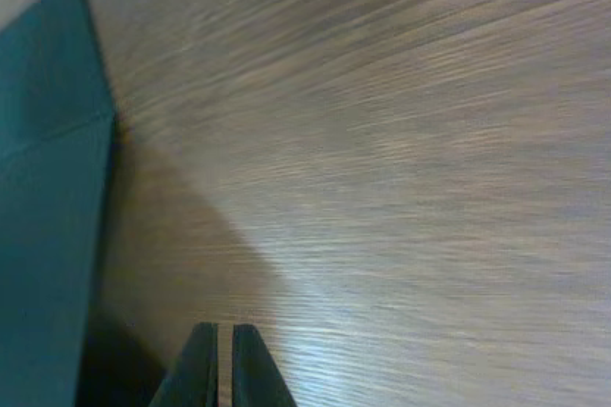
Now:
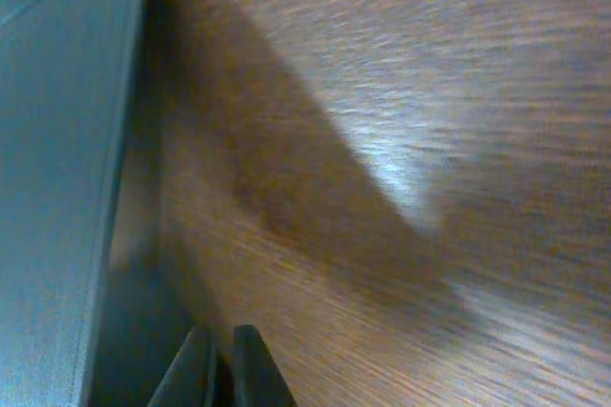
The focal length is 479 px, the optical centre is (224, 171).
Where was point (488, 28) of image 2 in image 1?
[230, 149]
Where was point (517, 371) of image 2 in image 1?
[262, 266]
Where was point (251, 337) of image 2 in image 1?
on the gripper
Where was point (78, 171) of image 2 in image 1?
[69, 229]
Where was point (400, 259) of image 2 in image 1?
[221, 238]
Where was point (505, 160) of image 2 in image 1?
[243, 188]
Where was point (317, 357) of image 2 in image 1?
[198, 312]
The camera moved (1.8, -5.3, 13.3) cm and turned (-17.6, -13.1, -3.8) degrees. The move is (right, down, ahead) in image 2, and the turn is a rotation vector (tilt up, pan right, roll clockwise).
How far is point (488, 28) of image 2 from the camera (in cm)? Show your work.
In image 1: (230, 149)
Lens distortion: small
With the camera's turn undone = (230, 149) rotated by (17.6, 13.1, 3.8) degrees = (354, -5)
Disparity in x = 354 − 488 = -134 px
Pixels from centre = 354 − 224 = 130 px
Depth = (focal length × move right − pixels from centre × move ahead) / disparity = (479 × 1.8 − 130 × 13.3) / (-134) = (862.2 − 1729) / (-134) = -866.8 / (-134) = 6.5 cm
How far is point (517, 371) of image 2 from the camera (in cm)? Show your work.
In image 1: (262, 266)
Lens distortion: small
With the camera's turn undone = (262, 266) rotated by (17.6, 13.1, 3.8) degrees = (374, 124)
Disparity in y = 124 − 371 = -247 px
Pixels from centre = 124 − 171 = -47 px
Depth = (focal length × move down − pixels from centre × move ahead) / disparity = (479 × (-5.3) − (-47) × 13.3) / (-247) = (-2538.7 − (-625.1)) / (-247) = -1913.6 / (-247) = 7.7 cm
